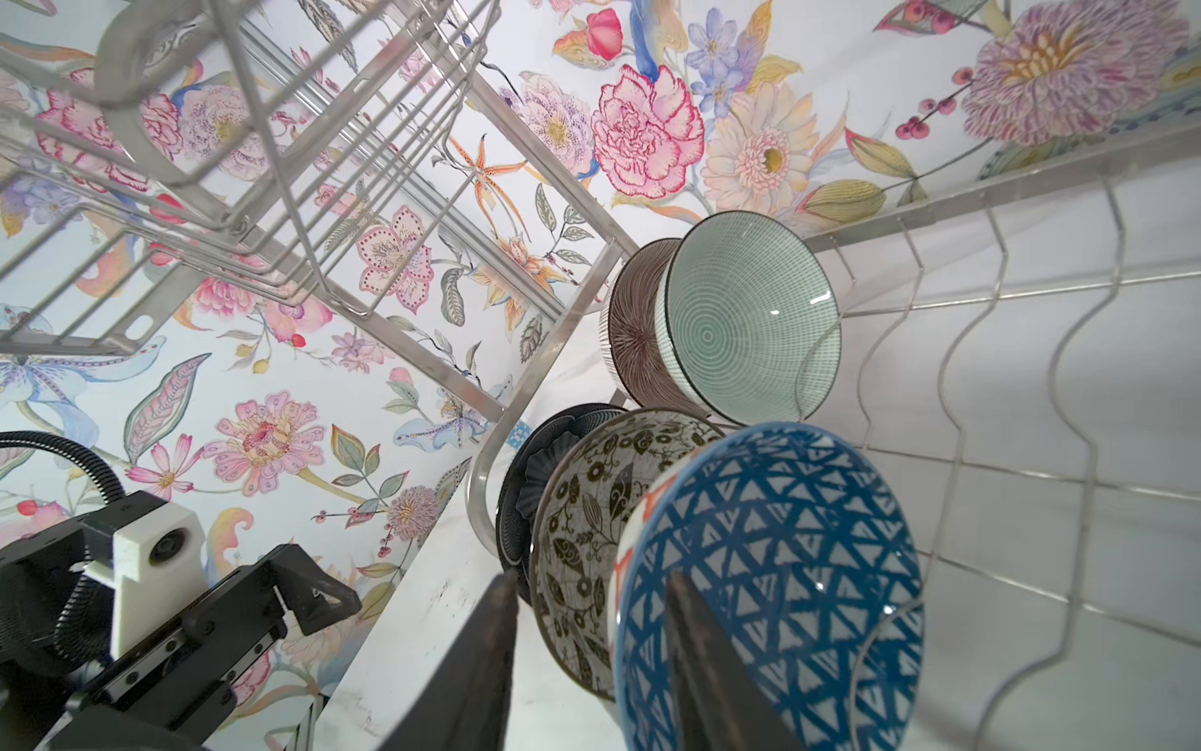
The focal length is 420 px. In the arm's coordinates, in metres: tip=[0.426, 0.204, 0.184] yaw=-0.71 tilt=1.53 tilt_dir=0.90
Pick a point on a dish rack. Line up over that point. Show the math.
Dish rack: pixel (248, 241)
Where the gripper would land: below the image
Error right in the image ≈ -0.099 m
Error up in the image ≈ 0.161 m
Image right, in the arm's axes = (cos(yaw), sin(yaw)) = (cos(-0.71), sin(-0.71)) = (0.758, -0.652)
Image up, in the arm's axes = (-sin(yaw), cos(yaw)) = (0.652, 0.758)
Move = error right × image right + error up × image up = -0.099 × (0.758, -0.652) + 0.161 × (0.652, 0.758) = (0.030, 0.187) m
Target = tip + move = (0.426, 0.204) + (0.030, 0.187) = (0.456, 0.391) m
Length of the move = √(0.030² + 0.187²) = 0.189 m
Lined up before moving (within 0.02 m)? 0.189 ≥ 0.02, so no
